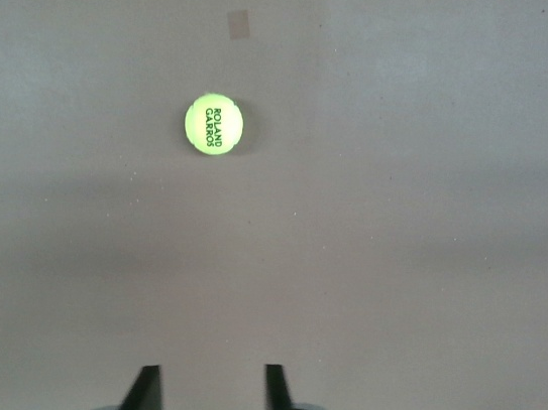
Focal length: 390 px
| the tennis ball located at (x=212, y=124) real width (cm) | 6.8 |
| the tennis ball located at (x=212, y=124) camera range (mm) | 436 |
